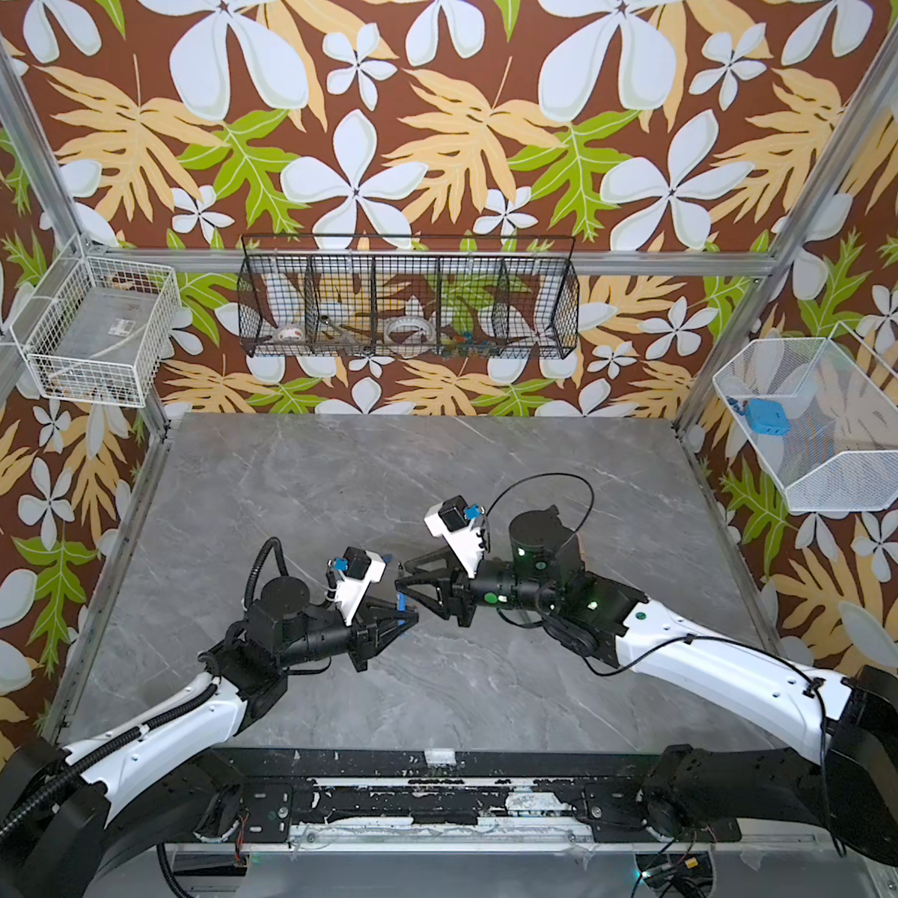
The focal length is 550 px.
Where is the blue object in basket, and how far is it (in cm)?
(765, 414), 87.5 cm
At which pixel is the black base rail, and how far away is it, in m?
(288, 796), 0.766 m
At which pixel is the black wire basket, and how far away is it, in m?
(337, 297), 1.017 m
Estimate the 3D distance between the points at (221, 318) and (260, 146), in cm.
33.3
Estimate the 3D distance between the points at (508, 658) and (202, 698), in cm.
51.6
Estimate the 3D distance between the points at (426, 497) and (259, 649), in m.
0.543
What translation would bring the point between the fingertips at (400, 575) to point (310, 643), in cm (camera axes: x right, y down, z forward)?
-11.1, 7.7, -3.9
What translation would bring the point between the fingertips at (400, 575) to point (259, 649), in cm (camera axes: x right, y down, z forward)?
-16.8, 7.5, -7.0
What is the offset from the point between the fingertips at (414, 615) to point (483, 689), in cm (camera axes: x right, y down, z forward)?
11.2, 14.5, 11.1
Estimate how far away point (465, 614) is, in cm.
64.3
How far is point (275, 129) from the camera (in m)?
0.804
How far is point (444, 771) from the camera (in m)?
0.811
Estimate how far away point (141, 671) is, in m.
0.882
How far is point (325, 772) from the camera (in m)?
0.811
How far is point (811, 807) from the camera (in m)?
0.458
